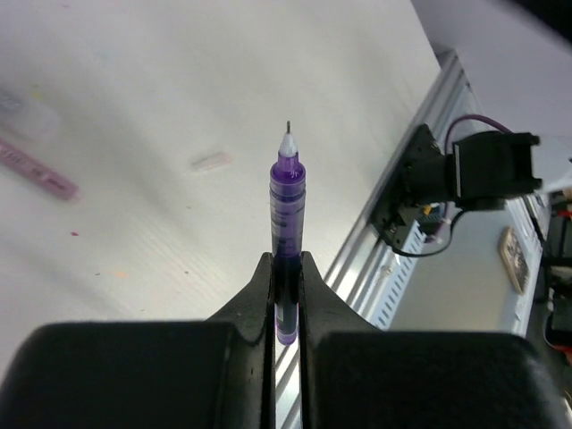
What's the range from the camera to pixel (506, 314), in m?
Roughly 0.717 m from the viewpoint.
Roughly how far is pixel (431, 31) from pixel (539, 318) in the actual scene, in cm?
About 419.3 cm apart.
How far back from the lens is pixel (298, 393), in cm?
6.2 cm or so.
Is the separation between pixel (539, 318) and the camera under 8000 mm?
yes
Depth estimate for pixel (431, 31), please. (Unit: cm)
Estimated at 61.4 cm.
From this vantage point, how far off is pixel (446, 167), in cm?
It's 42.2 cm away.
